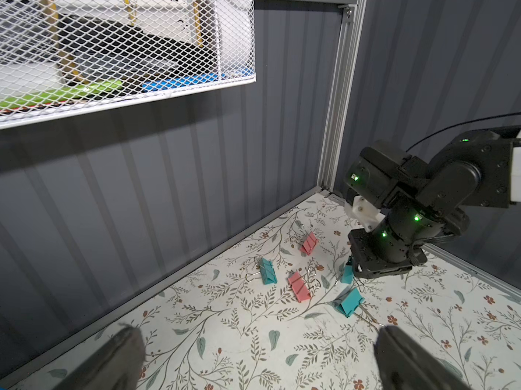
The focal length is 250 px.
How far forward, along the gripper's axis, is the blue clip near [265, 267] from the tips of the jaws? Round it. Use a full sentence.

Measured along the approach axis, the fingertips are short of the blue clip near [265, 267] by 33 cm.

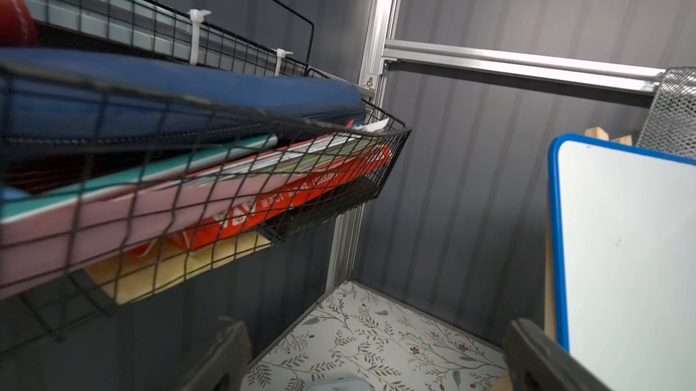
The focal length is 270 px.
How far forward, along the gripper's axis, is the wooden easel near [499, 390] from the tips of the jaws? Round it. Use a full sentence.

Measured along the approach axis, the fingertips are short of the wooden easel near [499, 390] by 12 cm.

